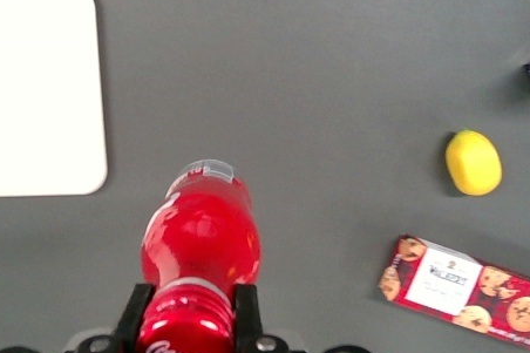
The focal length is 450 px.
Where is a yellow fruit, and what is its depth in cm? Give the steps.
Location: (473, 160)
Endpoints: (462, 130), (484, 194)
Size in pixels = sqrt((484 - 462)^2 + (194 - 130)^2) = 68 px
Physical size ≈ 8.1 cm
Depth = focal length * physical size / size in pixels = 450 * 8.1 / 68 = 53.6 cm
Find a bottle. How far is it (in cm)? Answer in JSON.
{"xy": [202, 244], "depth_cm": 17.9}
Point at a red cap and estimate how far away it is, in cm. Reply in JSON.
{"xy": [185, 335], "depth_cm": 12.7}
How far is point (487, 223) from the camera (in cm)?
59.7
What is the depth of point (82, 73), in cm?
56.9
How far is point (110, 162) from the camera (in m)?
0.590
